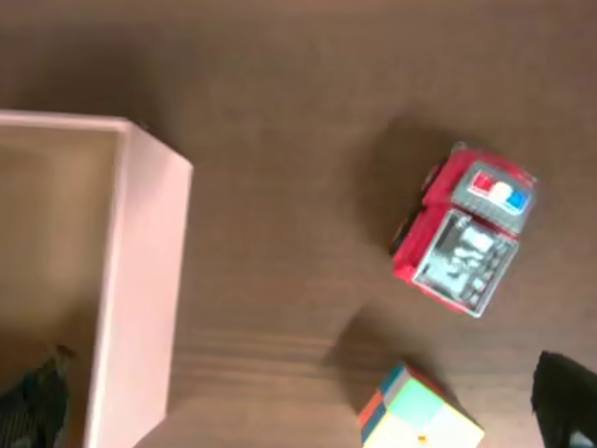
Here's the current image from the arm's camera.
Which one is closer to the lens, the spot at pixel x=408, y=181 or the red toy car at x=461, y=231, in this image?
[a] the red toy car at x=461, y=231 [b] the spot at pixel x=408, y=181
a

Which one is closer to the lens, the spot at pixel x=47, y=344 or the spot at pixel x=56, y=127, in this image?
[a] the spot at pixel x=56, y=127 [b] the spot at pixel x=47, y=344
a

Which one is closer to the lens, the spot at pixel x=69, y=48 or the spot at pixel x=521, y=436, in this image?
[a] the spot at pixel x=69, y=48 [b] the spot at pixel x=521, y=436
b

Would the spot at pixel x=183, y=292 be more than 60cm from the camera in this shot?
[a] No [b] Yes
a

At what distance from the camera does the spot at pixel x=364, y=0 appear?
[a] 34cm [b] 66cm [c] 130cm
a

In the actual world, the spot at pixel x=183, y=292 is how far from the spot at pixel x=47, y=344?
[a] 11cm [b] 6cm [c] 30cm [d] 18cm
a

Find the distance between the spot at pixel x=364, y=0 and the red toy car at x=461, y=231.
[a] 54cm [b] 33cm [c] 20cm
c

